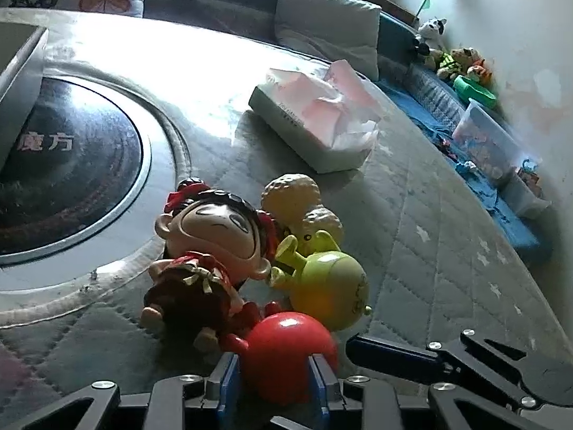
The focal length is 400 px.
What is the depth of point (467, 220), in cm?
47.6
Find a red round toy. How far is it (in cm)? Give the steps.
Pixel: (289, 355)
Edge pixels: (250, 386), (324, 326)
Size in pixels = sqrt((324 - 250)^2 + (386 - 326)^2) = 95 px
Actual size ≈ 4.6 cm
Depth = focal length * actual size / size in pixels = 400 * 4.6 / 95 = 19.4 cm
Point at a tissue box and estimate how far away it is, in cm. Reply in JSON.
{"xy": [313, 118], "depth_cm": 35.2}
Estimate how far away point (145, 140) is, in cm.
30.7
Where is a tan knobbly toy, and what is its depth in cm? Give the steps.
Pixel: (297, 202)
Edge pixels: (284, 231), (320, 197)
Size in pixels = sqrt((320 - 284)^2 + (231 - 197)^2) = 50 px
Actual size ≈ 3.6 cm
Depth = focal length * actual size / size in pixels = 400 * 3.6 / 50 = 28.8 cm
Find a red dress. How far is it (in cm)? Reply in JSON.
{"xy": [218, 273], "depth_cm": 19.3}
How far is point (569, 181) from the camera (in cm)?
149.1
